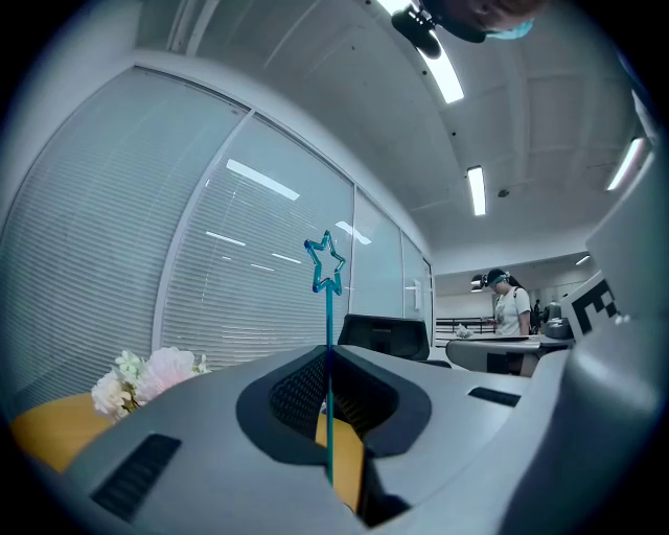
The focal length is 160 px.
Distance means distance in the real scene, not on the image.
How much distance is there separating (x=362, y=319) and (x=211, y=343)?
2.145 ft

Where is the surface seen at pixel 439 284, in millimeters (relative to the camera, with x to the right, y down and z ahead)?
(3336, 546, 4354)

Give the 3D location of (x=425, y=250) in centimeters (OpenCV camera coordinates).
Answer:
(220.3, -40.1, 339.1)

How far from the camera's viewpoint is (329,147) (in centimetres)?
135.1

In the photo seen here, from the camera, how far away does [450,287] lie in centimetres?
449.4

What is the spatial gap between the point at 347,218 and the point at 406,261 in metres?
1.426

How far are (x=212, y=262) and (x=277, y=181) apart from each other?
2.063 ft

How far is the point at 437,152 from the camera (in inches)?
79.71

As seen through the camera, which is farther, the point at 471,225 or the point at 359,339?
the point at 471,225

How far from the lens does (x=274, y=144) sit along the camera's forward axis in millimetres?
908

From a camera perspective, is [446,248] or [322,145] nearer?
[322,145]

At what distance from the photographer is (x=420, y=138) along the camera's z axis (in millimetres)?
1886

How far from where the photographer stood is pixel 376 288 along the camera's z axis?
1535 mm

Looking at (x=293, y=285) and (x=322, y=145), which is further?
(x=322, y=145)

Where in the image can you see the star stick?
[325, 273]

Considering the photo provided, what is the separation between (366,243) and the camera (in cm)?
150.2

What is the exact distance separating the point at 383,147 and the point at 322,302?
8.598ft

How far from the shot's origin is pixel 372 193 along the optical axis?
5.861 ft
